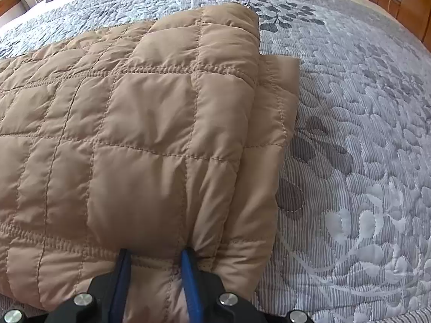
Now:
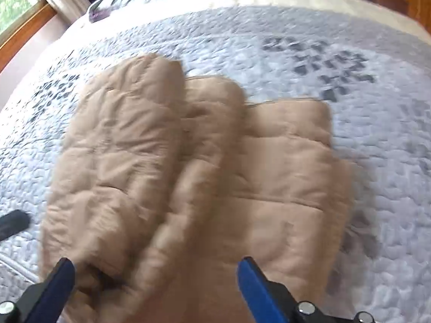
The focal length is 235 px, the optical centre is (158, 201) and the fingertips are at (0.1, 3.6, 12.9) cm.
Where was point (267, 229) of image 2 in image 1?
[166, 100]
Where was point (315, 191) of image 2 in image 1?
[231, 59]
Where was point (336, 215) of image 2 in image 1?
[274, 98]
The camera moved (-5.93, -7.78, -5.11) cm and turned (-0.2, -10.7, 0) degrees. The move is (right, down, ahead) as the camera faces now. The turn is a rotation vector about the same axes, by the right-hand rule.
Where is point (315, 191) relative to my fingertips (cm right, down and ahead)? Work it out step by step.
Match in image 1: (231, 59)
Lens distortion: too large to triangulate
Depth ≈ 15.7 cm
Right of the camera ≈ 12.6 cm
Down from the camera ≈ -0.8 cm
Offset = (right, down, depth) - fingertips = (12.6, -0.8, 15.7) - (0.1, 3.6, 12.9) = (12.5, -4.4, 2.8) cm
Between the fingers? no
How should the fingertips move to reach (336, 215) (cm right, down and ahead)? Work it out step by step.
Match in image 1: (274, 98)
Lens distortion: too large to triangulate
Depth ≈ 16.0 cm
Right of the camera ≈ 15.4 cm
Down from the camera ≈ 1.3 cm
Offset = (right, down, depth) - fingertips = (15.4, 1.3, 16.0) - (0.1, 3.6, 12.9) = (15.3, -2.3, 3.1) cm
Between the fingers? no
